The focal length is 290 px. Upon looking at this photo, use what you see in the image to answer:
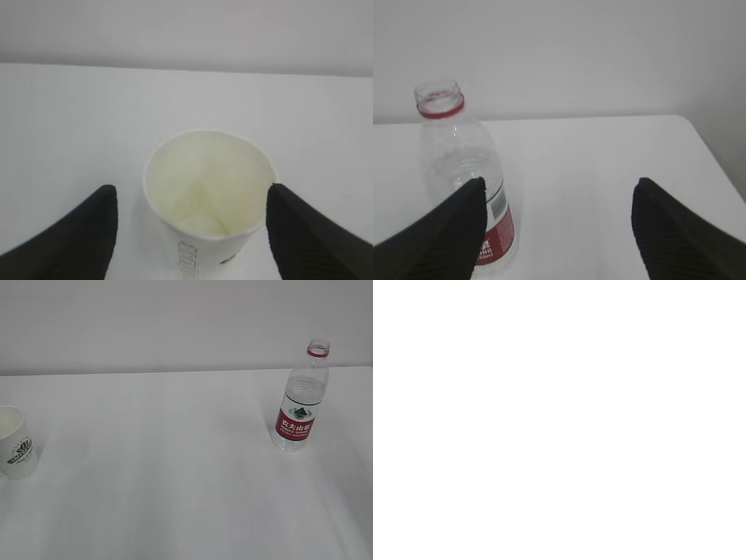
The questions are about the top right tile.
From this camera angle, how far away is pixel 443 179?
222 millimetres

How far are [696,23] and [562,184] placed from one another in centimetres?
31.7

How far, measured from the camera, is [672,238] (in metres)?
0.084

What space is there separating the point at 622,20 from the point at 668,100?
0.185 meters

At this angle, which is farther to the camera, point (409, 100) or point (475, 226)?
point (409, 100)

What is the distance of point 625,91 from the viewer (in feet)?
1.711

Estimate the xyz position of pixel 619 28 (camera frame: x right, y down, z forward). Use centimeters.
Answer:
(8.9, -15.6, 43.9)

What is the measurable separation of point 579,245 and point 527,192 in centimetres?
10.4

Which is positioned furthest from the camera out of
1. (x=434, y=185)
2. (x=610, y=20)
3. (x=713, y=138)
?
(x=713, y=138)

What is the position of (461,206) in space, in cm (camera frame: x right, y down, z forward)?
(-3.1, 2.4, 9.1)

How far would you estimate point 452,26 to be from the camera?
1.407ft

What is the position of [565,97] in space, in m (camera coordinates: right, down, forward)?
(0.009, -0.060, 0.523)

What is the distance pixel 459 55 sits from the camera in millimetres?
460

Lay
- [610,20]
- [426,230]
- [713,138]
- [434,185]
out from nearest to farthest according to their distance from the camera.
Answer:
[426,230] → [434,185] → [610,20] → [713,138]

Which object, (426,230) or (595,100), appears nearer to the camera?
(426,230)

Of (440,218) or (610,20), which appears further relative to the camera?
(610,20)

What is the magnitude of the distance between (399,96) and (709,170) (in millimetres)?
526

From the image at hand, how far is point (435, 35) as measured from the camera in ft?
1.436

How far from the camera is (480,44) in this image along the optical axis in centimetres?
44.9

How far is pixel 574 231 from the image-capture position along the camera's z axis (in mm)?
350

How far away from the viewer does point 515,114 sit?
0.543m

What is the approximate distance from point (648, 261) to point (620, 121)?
43.7 centimetres

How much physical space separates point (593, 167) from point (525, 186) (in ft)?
0.350
